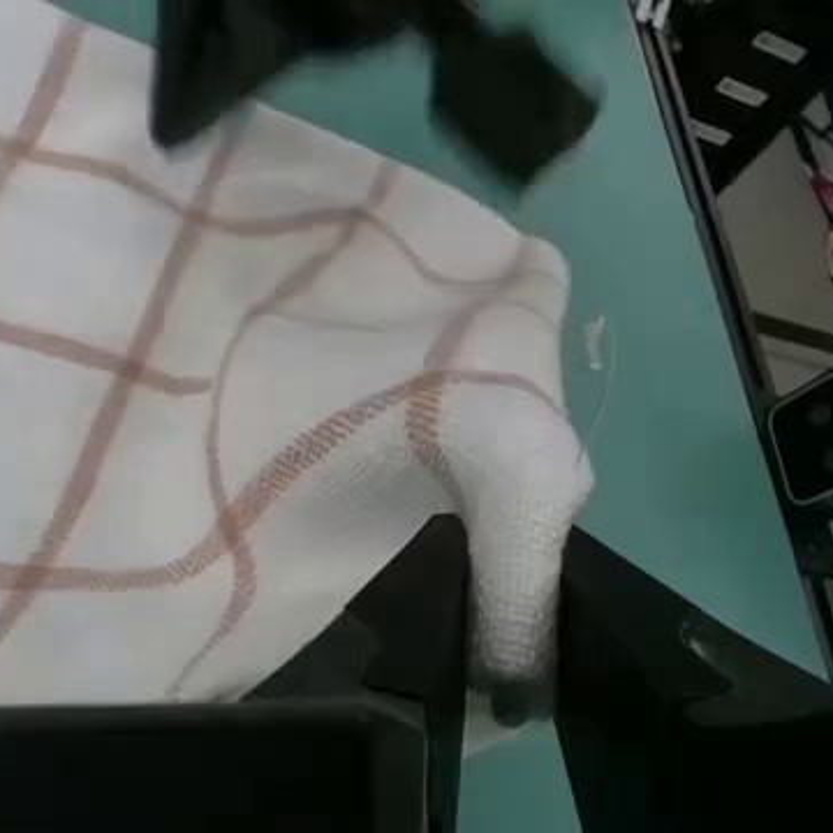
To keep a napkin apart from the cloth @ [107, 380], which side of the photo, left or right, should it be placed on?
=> right
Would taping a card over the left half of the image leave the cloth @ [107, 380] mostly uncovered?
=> no
